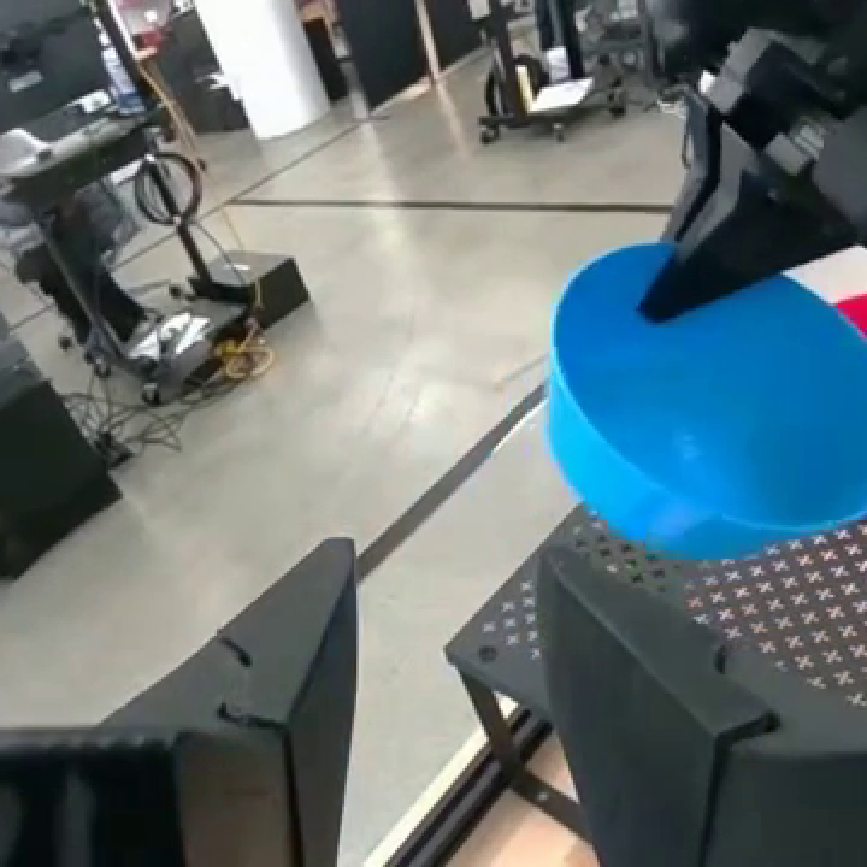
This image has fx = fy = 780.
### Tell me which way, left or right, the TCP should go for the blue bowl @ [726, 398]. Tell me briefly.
Should be right.

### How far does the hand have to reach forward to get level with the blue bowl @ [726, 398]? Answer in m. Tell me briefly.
The blue bowl @ [726, 398]: 0.188 m.

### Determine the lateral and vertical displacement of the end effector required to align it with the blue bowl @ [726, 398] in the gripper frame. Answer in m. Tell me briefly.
It's 0.120 m to the right and 0.031 m down.

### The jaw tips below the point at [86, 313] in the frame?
Yes.

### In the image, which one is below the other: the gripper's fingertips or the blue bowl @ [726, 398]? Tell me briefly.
In the image, the gripper's fingertips are below the blue bowl @ [726, 398].

